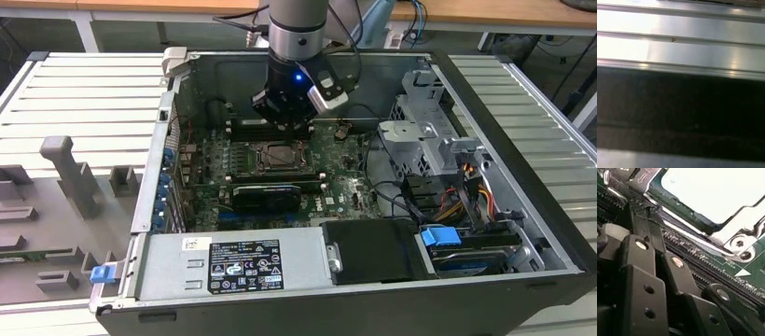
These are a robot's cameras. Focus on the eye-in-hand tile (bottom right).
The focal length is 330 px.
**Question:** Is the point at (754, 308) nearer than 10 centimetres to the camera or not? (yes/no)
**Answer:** no

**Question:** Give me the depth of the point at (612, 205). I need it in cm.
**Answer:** 15.5 centimetres

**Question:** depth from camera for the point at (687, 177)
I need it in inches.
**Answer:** 5.7 inches

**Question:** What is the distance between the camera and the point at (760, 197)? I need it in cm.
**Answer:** 15.7 centimetres

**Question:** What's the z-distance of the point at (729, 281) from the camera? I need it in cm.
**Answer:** 18.8 centimetres

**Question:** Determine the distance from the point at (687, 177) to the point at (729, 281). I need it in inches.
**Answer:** 2.7 inches

